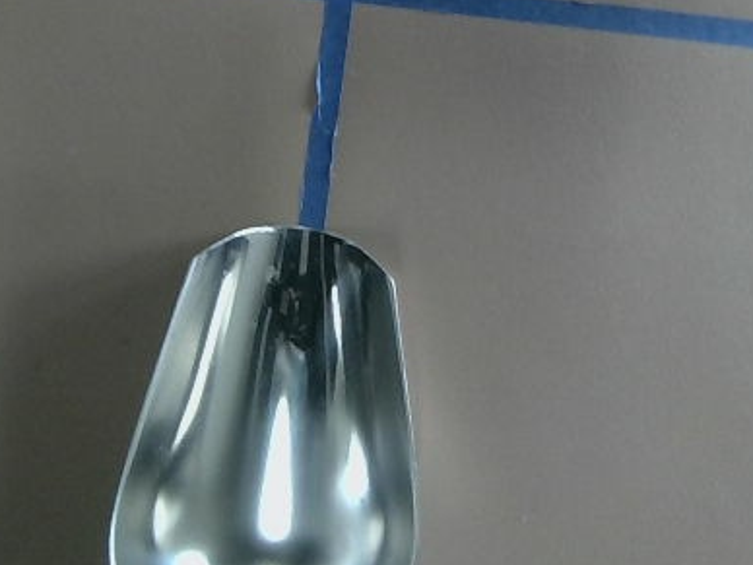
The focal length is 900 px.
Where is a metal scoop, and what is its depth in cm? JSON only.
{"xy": [266, 505], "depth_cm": 29.6}
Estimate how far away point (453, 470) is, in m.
0.32
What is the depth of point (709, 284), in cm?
32.6
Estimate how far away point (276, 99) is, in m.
0.33
